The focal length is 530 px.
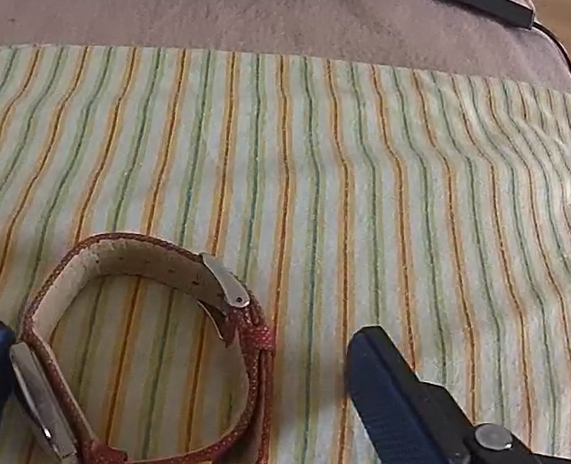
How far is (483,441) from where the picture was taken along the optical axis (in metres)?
0.078

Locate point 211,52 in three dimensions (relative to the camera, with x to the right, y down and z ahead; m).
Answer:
(-0.027, -0.068, 0.190)

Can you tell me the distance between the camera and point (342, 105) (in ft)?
0.610

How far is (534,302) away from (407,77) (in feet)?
0.336

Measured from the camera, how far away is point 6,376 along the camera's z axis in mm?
96

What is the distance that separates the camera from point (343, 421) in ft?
0.404

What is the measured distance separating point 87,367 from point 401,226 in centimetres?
9.9

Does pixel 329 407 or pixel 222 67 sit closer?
pixel 329 407

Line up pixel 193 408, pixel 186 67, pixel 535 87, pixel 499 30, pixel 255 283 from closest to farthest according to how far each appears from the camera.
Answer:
pixel 193 408 < pixel 255 283 < pixel 186 67 < pixel 535 87 < pixel 499 30

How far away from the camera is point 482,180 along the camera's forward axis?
17.7cm

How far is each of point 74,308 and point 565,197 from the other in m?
0.177

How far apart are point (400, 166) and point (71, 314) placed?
11.3 centimetres

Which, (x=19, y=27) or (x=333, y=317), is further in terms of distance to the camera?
(x=19, y=27)

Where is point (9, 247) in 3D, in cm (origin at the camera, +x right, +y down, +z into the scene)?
(-7.4, 0.5, 12.8)

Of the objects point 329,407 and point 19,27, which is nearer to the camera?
point 329,407

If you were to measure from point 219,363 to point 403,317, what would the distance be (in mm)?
52

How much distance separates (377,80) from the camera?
0.652ft

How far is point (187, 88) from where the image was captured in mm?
176

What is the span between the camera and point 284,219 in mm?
152

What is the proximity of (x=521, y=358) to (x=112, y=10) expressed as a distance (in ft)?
0.675

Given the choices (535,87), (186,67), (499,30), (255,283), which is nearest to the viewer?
(255,283)

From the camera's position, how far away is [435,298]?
14.7 cm

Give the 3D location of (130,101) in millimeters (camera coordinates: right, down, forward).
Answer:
(-51, -44, 167)
